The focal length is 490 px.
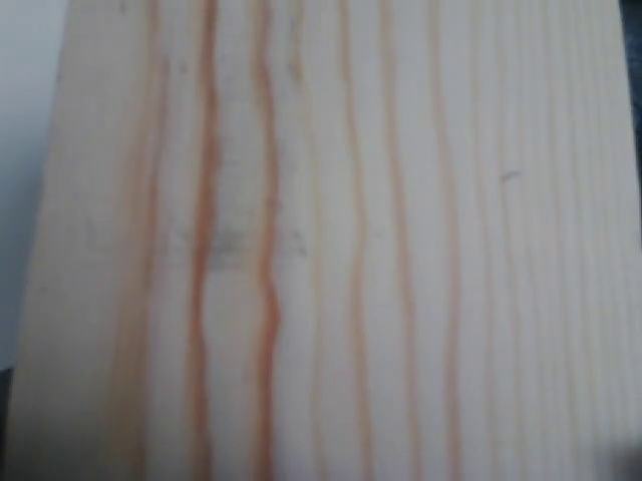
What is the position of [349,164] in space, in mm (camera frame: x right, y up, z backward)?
(4, 7, -63)

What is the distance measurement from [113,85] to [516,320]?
58 millimetres

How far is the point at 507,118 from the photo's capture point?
66 millimetres

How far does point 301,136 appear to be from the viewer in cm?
6.3

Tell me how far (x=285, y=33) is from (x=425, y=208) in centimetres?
2.9

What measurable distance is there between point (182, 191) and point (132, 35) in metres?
0.022

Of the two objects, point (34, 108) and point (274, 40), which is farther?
point (34, 108)

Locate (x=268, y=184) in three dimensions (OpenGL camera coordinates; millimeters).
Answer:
(-6, 4, -61)

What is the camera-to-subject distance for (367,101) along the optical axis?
0.064 m

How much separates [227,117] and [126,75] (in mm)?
14

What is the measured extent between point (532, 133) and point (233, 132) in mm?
39

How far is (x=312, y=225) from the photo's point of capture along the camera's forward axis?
61 millimetres

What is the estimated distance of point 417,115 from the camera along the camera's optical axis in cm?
6.5

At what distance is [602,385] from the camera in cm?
6.1

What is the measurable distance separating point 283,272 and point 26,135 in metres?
0.117

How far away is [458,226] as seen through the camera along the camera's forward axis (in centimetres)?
6.2

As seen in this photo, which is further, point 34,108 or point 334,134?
point 34,108

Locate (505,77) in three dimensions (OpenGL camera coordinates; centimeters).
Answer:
(2.5, 1.9, -6.7)

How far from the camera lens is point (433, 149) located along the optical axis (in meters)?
0.064

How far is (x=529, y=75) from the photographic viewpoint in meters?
0.067
